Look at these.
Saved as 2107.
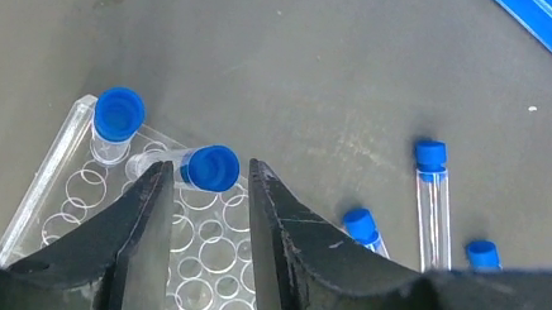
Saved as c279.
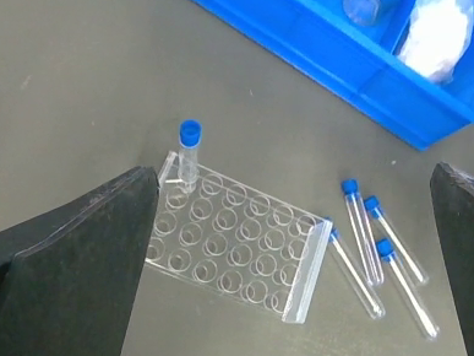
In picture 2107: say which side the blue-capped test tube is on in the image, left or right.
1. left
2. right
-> 2
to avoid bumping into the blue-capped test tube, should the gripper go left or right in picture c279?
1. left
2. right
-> 1
